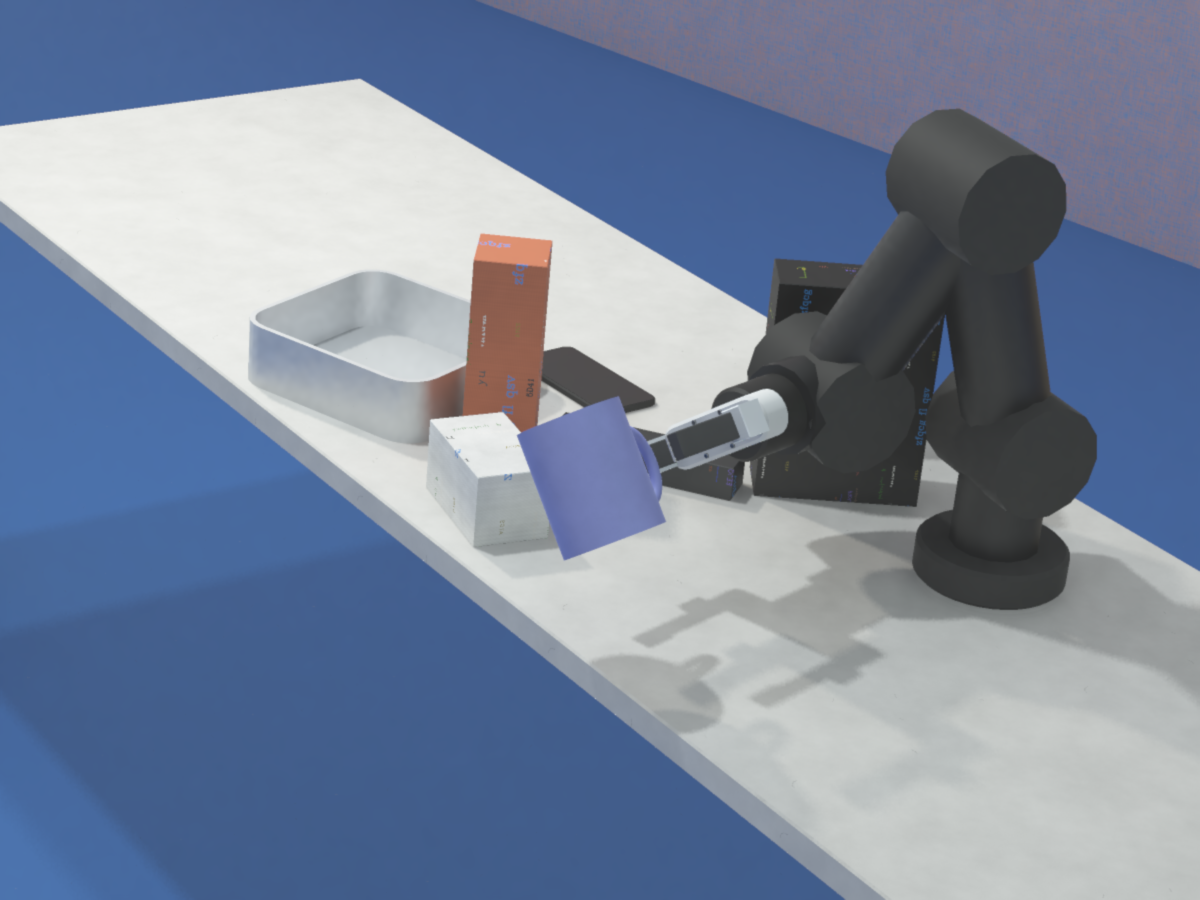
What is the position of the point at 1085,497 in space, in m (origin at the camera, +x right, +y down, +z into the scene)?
(0.795, 0.078, 4.588)

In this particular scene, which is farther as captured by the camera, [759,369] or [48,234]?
[48,234]

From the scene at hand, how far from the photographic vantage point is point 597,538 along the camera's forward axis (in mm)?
2272

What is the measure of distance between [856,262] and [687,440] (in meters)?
3.193

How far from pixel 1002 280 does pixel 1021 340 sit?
0.066 meters

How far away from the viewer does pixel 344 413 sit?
9.057ft

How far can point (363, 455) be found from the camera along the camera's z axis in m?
2.702

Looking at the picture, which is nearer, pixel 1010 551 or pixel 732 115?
pixel 1010 551

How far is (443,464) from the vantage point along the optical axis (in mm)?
2600

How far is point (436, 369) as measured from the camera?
289.2cm

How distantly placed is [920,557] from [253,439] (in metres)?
2.145

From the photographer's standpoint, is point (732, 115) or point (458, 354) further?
point (732, 115)

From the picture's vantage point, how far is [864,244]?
5.550 metres

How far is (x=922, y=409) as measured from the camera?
2.656 metres

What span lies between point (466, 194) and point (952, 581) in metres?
1.060

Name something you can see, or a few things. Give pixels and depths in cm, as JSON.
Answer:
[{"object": "bin", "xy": [371, 336], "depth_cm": 295.4}]

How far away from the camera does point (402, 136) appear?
3.538 m

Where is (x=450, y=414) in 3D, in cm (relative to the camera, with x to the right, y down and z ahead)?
(-14.7, -3.5, 275.9)
